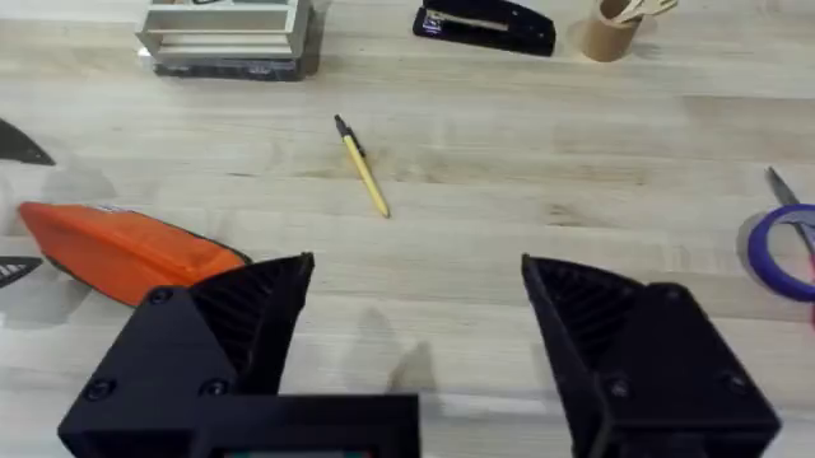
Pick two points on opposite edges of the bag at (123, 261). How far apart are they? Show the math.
True size ≈ 8.7 cm
Endpoints: (111, 298), (141, 214)
Size in pixels = √((141 - 111)² + (298 - 214)²) = 89 px
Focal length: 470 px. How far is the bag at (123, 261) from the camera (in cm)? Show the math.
Distance from the camera = focal length × true size / size in pixels = 470 × 8.7 / 89 = 45.9 cm
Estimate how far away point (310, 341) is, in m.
0.469
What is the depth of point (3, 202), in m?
0.541
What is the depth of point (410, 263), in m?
0.497
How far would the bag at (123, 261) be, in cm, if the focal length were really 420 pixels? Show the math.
Distance from the camera = focal length × true size / size in pixels = 420 × 8.7 / 89 = 41.1 cm
